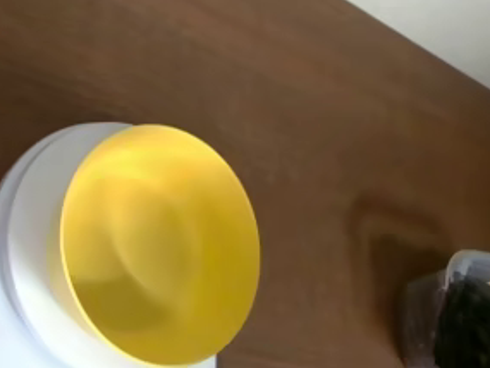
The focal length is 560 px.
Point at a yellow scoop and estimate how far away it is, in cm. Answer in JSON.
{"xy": [159, 222], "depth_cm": 32.9}
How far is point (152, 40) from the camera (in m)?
0.439
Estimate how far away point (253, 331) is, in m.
0.394
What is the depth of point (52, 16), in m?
0.392
